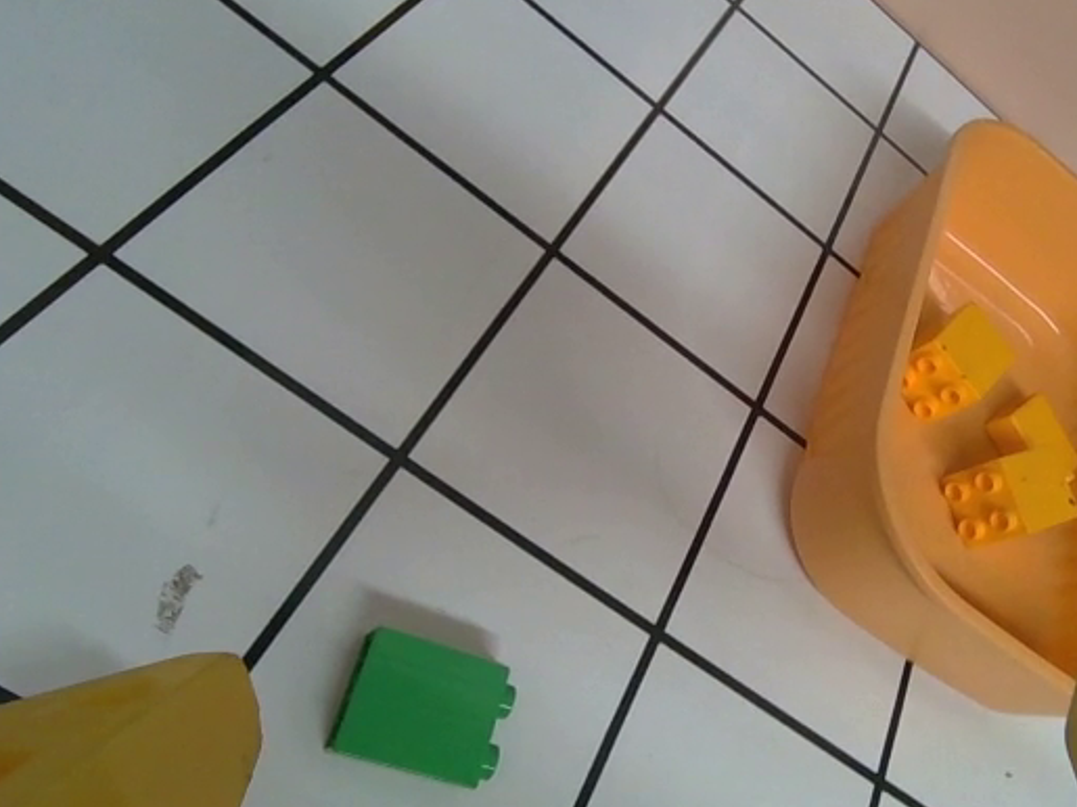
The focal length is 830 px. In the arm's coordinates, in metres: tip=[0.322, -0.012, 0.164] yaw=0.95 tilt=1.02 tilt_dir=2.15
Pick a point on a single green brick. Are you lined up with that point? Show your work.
Single green brick: at (421, 705)
Spot straight below the gripper: (373, 752)
Offset right in the image ≈ 0.010 m
Offset up in the image ≈ 0.012 m
Image right, in the arm's axes = (cos(yaw), sin(yaw)) = (cos(0.95), sin(0.95)) = (0.582, 0.813)
Image up, in the arm's axes = (-sin(yaw), cos(yaw)) = (-0.813, 0.582)
Move = offset right · image right + offset up · image up = 0.010 · (0.582, 0.813) + 0.012 · (-0.813, 0.582) = (-0.004, 0.015) m
Goal = tip + move = (0.322, -0.012) + (-0.004, 0.015) = (0.318, 0.003) m
Length of the move = √((-0.004)² + 0.015²) = 0.016 m
Lined up (within 0.02 m)? 0.016 < 0.02, so yes
